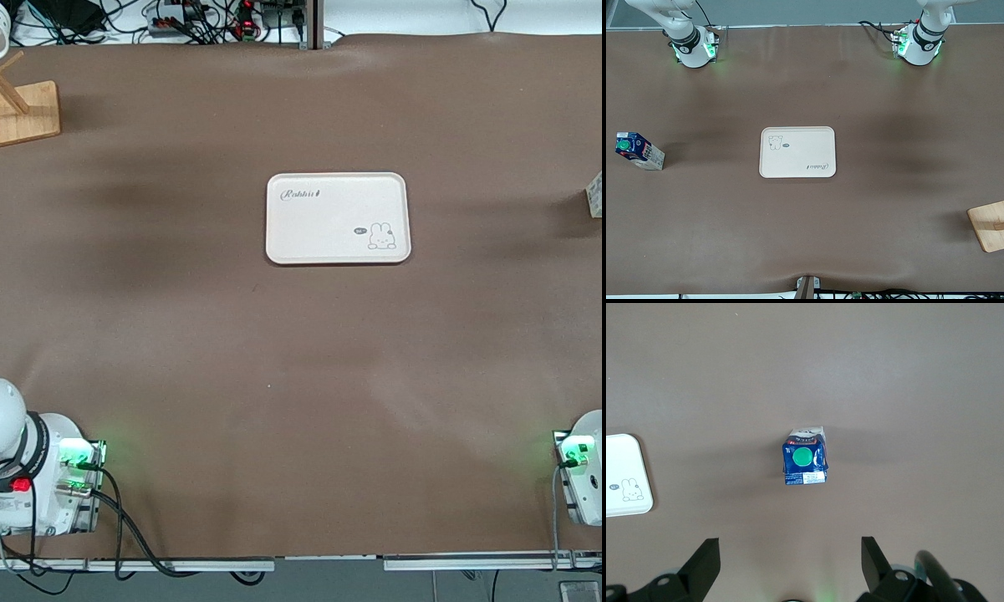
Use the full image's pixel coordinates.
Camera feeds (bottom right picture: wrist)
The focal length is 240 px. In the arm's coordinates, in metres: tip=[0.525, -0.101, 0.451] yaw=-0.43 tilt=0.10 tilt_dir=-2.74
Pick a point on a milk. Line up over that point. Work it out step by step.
Milk: pixel (805, 462)
Going straight down, the gripper lands at: (808, 461)
Gap right in the picture: about -0.005 m
Gap up in the picture: about -0.002 m
Picture right, in the arm's axes = (cos(yaw), sin(yaw)) = (cos(-0.43), sin(-0.43)) = (0.909, -0.417)
Picture up, in the arm's axes = (-sin(yaw), cos(yaw)) = (0.417, 0.909)
Move = gap right * picture right + gap up * picture up = -0.005 * (0.909, -0.417) + (-0.002) * (0.417, 0.909) = (-0.005, 0.000) m
Target = tip + move = (0.525, -0.101) + (-0.005, 0.000) = (0.520, -0.101) m
Distance to move = sqrt((-0.005)^2 + 0.000^2) = 0.005 m
Lined up already (within 0.02 m)? 0.005 < 0.02, so yes
